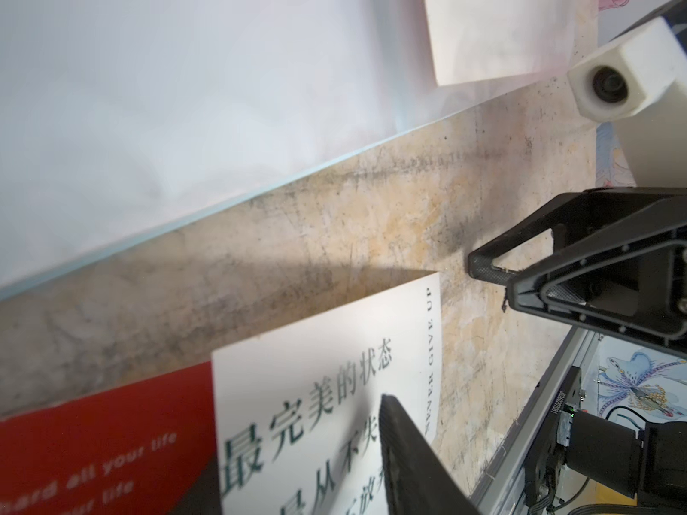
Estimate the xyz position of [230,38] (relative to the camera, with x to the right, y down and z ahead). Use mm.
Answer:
(-30, -55, 74)

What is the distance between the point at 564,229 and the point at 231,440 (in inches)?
7.97

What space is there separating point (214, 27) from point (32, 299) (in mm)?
74

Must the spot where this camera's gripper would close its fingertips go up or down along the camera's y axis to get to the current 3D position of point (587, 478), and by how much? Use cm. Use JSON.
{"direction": "down", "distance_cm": 19.6}

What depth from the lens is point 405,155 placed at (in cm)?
14.0

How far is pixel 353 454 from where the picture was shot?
0.102 meters

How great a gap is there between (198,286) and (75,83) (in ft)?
0.166

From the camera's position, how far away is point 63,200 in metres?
0.058

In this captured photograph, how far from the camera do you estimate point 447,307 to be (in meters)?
0.180

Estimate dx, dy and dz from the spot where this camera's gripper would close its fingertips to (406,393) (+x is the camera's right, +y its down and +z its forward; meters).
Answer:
(0.034, 0.009, 0.039)

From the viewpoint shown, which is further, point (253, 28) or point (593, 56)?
point (593, 56)

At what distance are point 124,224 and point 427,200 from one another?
0.441 feet

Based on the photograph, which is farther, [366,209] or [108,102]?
[366,209]

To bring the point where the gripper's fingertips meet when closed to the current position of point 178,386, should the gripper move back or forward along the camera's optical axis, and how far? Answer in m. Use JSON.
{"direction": "back", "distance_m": 0.019}

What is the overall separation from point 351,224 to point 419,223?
0.166 ft

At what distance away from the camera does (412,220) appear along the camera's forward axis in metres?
0.149

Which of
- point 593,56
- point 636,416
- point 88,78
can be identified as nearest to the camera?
point 88,78

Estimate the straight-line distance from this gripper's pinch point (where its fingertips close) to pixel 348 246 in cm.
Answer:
5.8

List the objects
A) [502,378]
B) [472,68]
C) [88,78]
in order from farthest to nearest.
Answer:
[502,378] → [472,68] → [88,78]

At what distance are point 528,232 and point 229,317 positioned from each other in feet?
0.571

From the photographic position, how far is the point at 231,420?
67 millimetres

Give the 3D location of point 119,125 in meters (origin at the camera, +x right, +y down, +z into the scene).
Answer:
(-0.051, -0.028, 0.062)

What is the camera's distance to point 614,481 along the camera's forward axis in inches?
12.50

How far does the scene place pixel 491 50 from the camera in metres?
0.124

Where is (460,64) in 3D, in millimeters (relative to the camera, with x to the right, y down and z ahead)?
(42, -66, 106)

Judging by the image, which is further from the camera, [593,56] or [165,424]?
[593,56]

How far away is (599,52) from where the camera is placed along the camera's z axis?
0.444 ft
